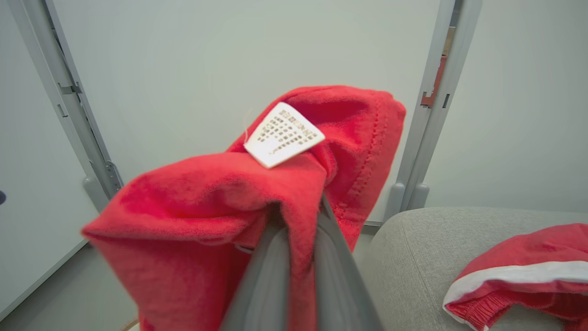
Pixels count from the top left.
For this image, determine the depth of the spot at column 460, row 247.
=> 31.7 centimeters
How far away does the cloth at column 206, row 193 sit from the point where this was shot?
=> 8.1 centimeters
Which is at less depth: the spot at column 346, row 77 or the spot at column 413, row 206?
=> the spot at column 346, row 77
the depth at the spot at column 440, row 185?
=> 65.4 centimeters
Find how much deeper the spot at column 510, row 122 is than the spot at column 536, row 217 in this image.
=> 18.0 centimeters
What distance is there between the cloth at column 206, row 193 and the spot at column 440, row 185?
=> 73.8 centimeters
